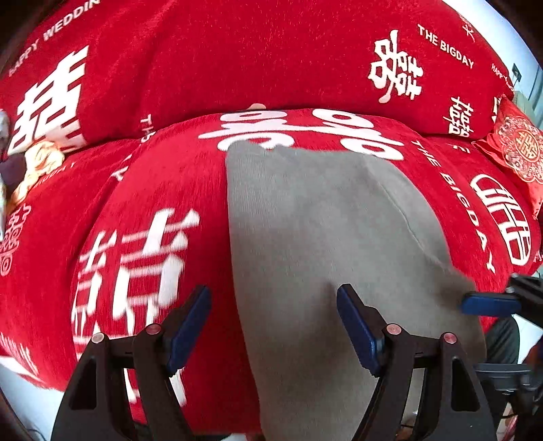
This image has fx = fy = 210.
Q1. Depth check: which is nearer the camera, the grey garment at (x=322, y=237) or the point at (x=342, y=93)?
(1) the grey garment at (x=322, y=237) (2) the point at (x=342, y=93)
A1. 1

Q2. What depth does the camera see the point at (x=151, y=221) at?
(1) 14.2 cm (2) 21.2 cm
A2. 2

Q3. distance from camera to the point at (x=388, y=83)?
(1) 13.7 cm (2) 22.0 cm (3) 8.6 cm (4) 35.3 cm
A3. 4

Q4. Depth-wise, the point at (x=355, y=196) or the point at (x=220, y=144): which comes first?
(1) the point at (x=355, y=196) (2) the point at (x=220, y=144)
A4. 1

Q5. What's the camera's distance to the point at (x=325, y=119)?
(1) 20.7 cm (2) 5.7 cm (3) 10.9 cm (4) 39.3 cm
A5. 4

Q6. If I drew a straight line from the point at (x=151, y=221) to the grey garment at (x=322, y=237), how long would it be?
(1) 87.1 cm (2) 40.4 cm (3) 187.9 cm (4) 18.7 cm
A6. 4

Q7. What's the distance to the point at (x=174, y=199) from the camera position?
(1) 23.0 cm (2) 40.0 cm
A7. 1

